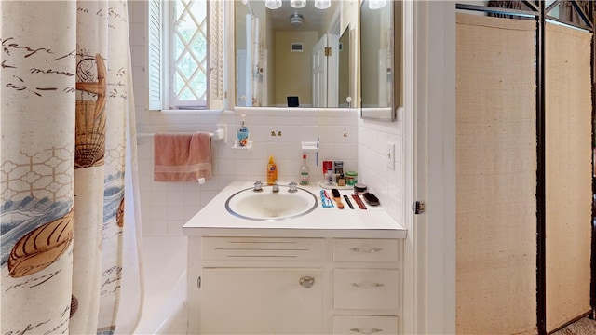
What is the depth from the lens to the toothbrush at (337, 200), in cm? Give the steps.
Edges: (334, 188), (340, 209)
Physical size across the view ≈ 10.6 cm
Size in the image = √((340 - 334)² + (209 - 188)²) = 22 px
Focal length ≈ 280 px
Depth = focal length · physical size / size in the image = 280 · 10.6 / 22 = 134.9 cm
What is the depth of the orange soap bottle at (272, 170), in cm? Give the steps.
Edges: (272, 155), (272, 185)
Physical size across the view ≈ 17.4 cm
Size in the image = 185 - 155 = 30 px
Depth = focal length · physical size / size in the image = 280 · 17.4 / 30 = 162.4 cm
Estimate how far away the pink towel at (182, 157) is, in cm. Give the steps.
Edges: (153, 156), (211, 156)
Physical size across the view ≈ 32.8 cm
Size in the image = 211 - 153 = 58 px
Depth = focal length · physical size / size in the image = 280 · 32.8 / 58 = 158.3 cm
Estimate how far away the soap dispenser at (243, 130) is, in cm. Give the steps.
Edges: (242, 114), (242, 147)
Physical size across the view ≈ 19.1 cm
Size in the image = 147 - 114 = 33 px
Depth = focal length · physical size / size in the image = 280 · 19.1 / 33 = 162.1 cm
